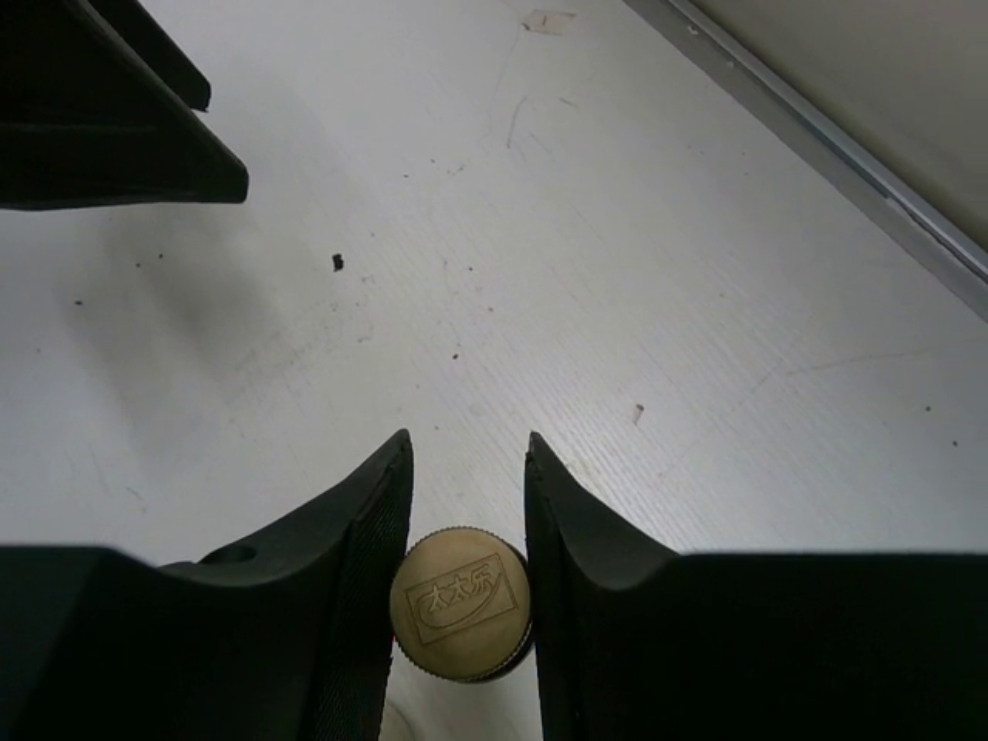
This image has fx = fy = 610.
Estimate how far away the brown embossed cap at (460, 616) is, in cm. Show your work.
Actual size ≈ 2.7 cm
Opposite edges: (460, 528), (460, 681)
Size in the image = 681 - 528 = 153 px
Distance from the camera = focal length * actual size / size in the image = 610 * 2.7 / 153 = 10.8 cm
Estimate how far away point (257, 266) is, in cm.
32.6
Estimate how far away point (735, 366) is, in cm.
29.1
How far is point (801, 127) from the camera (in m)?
0.359
